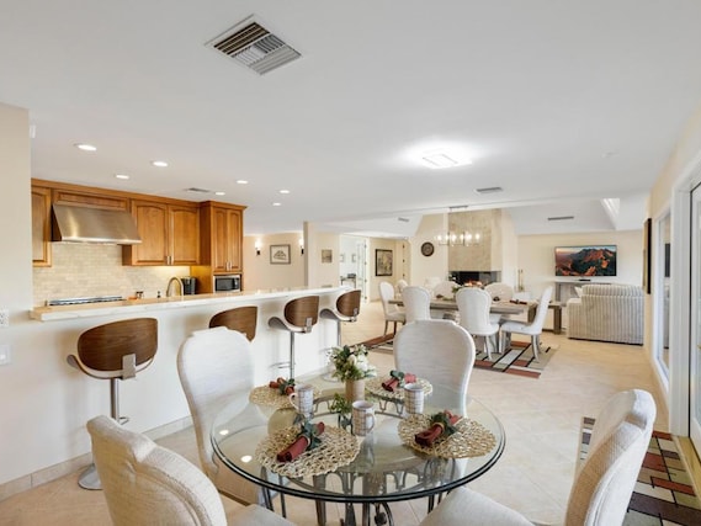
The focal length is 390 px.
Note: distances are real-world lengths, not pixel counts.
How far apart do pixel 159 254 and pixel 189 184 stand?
1269 mm

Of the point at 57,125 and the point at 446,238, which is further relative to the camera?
the point at 446,238

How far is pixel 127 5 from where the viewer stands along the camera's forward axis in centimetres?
137

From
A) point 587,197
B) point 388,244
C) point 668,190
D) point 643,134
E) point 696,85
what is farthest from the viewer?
point 388,244

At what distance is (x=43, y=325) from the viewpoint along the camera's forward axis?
2.36 m

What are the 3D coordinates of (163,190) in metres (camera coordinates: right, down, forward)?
(-2.32, -0.90, 4.74)

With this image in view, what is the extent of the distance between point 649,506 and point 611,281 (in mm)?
9315

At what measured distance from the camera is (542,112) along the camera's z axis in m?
2.49

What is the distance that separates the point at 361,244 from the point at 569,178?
8825 millimetres

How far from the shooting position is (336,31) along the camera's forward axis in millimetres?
1575

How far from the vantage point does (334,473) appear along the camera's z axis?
1302 millimetres

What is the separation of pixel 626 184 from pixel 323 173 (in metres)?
3.53

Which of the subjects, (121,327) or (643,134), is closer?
(121,327)

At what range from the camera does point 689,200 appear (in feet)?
9.80

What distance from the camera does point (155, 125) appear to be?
2.54 meters

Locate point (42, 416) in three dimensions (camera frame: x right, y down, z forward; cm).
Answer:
(-192, 96, 236)

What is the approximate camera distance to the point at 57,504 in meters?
2.15

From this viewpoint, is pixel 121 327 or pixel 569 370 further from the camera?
pixel 569 370

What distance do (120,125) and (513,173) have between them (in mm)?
3566

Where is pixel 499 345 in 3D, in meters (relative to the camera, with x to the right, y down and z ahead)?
(2.20, 1.23, 5.93)

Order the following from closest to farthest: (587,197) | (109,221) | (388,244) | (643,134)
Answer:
1. (643,134)
2. (109,221)
3. (587,197)
4. (388,244)

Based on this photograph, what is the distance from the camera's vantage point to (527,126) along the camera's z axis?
2728mm

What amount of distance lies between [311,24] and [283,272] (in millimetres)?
10035
